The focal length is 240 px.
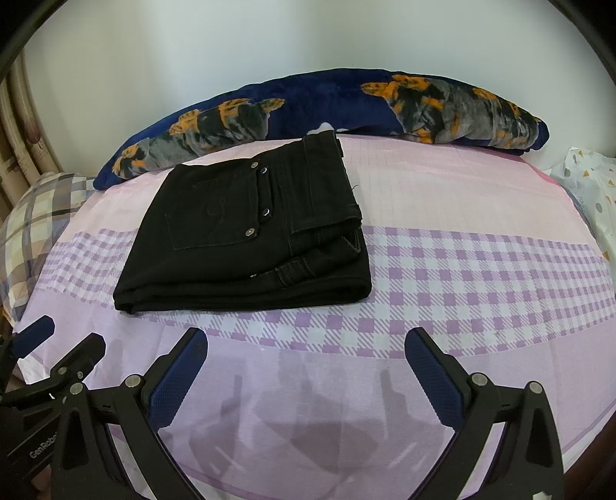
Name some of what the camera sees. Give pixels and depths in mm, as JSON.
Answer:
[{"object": "sheet", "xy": [462, 215], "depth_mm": 244}]

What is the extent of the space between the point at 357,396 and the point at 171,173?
14.09 inches

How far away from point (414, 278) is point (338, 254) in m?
0.08

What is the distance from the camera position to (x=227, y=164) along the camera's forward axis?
292 mm

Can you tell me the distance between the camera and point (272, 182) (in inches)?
9.55

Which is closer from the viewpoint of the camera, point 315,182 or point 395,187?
point 315,182

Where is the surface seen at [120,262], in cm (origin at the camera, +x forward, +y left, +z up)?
(25.8, 25.8, -0.4)

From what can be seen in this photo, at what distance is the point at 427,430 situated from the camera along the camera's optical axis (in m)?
0.12

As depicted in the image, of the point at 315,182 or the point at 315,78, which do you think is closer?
the point at 315,182

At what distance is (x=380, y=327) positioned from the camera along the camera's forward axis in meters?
0.18

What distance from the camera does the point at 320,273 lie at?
0.601ft

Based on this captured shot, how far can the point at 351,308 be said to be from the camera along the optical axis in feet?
0.62

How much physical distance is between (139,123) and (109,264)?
1.606 feet

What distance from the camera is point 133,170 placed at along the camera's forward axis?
16.00 inches

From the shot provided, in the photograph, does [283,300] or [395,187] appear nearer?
[283,300]

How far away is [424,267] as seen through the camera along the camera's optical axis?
0.21 m

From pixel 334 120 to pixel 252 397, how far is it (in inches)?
15.75

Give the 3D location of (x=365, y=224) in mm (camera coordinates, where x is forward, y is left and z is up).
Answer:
(248, -64, 38)
